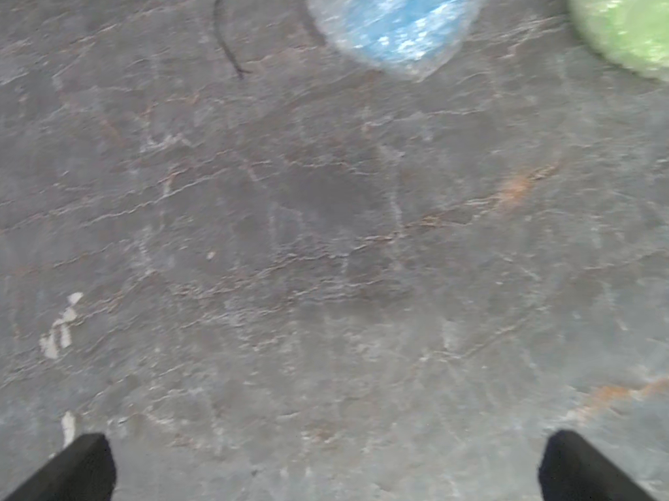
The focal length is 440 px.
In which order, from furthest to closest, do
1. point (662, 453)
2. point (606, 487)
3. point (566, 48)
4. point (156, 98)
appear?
point (156, 98) > point (566, 48) > point (662, 453) > point (606, 487)

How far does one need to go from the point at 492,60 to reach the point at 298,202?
0.437ft

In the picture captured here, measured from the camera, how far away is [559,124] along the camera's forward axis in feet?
0.772

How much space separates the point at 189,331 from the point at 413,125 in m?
0.165

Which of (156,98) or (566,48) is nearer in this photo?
(566,48)

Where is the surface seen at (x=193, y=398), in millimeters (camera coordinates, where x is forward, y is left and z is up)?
(241, 76, -74)

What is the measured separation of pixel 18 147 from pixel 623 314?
1.194 feet

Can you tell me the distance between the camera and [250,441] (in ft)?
0.769

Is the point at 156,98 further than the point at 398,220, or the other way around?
the point at 156,98

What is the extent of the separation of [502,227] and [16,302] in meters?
0.286

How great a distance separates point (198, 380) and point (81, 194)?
0.132m

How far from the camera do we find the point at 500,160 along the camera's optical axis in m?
0.237

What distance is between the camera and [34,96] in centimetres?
28.2

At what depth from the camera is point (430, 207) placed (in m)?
0.238

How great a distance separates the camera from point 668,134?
0.747 ft

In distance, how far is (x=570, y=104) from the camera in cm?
23.6

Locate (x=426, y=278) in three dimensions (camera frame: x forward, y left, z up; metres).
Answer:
(0.233, -0.047, -0.013)

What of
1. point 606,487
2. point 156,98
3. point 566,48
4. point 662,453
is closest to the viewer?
point 606,487

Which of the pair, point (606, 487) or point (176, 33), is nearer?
point (606, 487)

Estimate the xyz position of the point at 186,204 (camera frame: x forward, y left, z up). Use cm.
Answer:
(25.7, 8.8, 2.6)

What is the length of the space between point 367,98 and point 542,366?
0.160 metres

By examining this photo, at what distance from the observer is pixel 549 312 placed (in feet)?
0.734

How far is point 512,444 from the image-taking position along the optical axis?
0.219 meters
